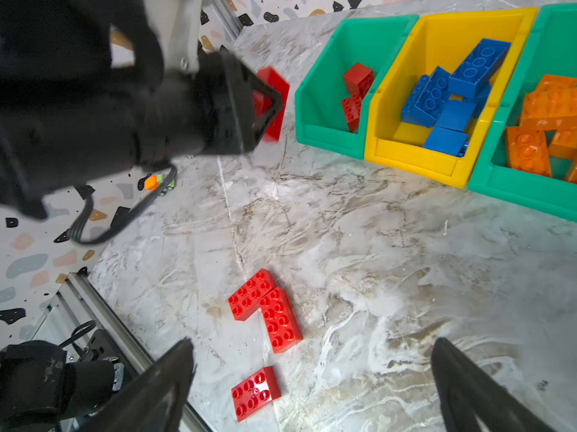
the yellow container at <410, 161> L/R:
right
the yellow container at <410, 161> camera range:
0.279 m
